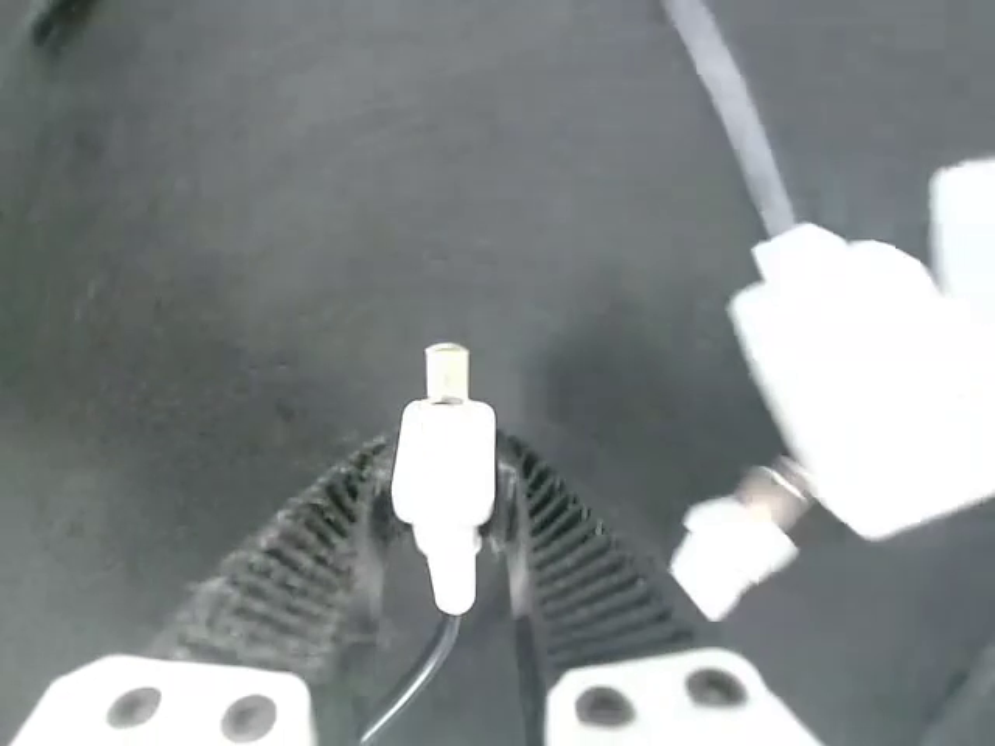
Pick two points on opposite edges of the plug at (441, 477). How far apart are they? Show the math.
Real size ≈ 1.7 cm
Edges: (394, 471), (496, 485)
Apparent size = √((496 − 394)² + (485 − 471)²) = 103 px
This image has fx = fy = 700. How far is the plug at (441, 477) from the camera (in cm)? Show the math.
Distance from the camera = focal length × real size ÷ apparent size = 700 × 1.7 ÷ 103 = 11.6 cm
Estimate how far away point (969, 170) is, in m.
0.122
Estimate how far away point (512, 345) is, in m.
0.153
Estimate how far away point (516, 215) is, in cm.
14.8
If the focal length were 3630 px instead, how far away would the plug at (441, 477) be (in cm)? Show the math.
Distance from the camera = focal length × real size ÷ apparent size = 3630 × 1.7 ÷ 103 = 59.9 cm
